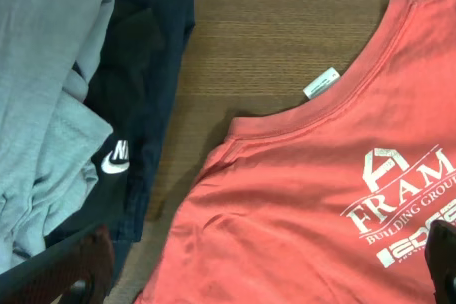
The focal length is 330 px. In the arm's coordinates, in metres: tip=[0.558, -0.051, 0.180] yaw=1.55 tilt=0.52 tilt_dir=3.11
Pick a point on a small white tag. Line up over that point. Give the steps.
Small white tag: at (316, 88)
Going straight down, the gripper lands at: (268, 176)
Gap right in the image: about 0.041 m
Gap up in the image: about 0.077 m
Image right, in the arm's axes = (cos(yaw), sin(yaw)) = (cos(1.55), sin(1.55)) = (0.021, 1.000)
Image up, in the arm's axes = (-sin(yaw), cos(yaw)) = (-1.000, 0.021)
Move = gap right * image right + gap up * image up = 0.041 * (0.021, 1.000) + 0.077 * (-1.000, 0.021) = (-0.076, 0.043) m
Target = tip + move = (0.558, -0.051) + (-0.076, 0.043) = (0.482, -0.008) m
Distance to move = sqrt((-0.076)^2 + 0.043^2) = 0.087 m
Lined up already (within 0.02 m)? 0.087 >= 0.02, so no
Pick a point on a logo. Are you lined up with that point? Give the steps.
Logo: at (112, 168)
Going straight down, the gripper lands at: (268, 176)
Gap right in the image: about -0.113 m
Gap up in the image: about 0.009 m
Image right, in the arm's axes = (cos(yaw), sin(yaw)) = (cos(1.55), sin(1.55)) = (0.021, 1.000)
Image up, in the arm's axes = (-sin(yaw), cos(yaw)) = (-1.000, 0.021)
Move = gap right * image right + gap up * image up = -0.113 * (0.021, 1.000) + 0.009 * (-1.000, 0.021) = (-0.011, -0.113) m
Target = tip + move = (0.558, -0.051) + (-0.011, -0.113) = (0.547, -0.164) m
Distance to move = sqrt((-0.011)^2 + (-0.113)^2) = 0.114 m
Lined up (within 0.02 m)? 0.114 >= 0.02, so no
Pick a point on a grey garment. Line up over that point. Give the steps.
Grey garment: at (29, 19)
Going straight down, the gripper lands at: (268, 176)
Gap right in the image: about -0.146 m
Gap up in the image: about 0.102 m
Image right, in the arm's axes = (cos(yaw), sin(yaw)) = (cos(1.55), sin(1.55)) = (0.021, 1.000)
Image up, in the arm's axes = (-sin(yaw), cos(yaw)) = (-1.000, 0.021)
Move = gap right * image right + gap up * image up = -0.146 * (0.021, 1.000) + 0.102 * (-1.000, 0.021) = (-0.105, -0.144) m
Target = tip + move = (0.558, -0.051) + (-0.105, -0.144) = (0.453, -0.195) m
Distance to move = sqrt((-0.105)^2 + (-0.144)^2) = 0.178 m
Lined up already (within 0.02 m)? 0.178 >= 0.02, so no
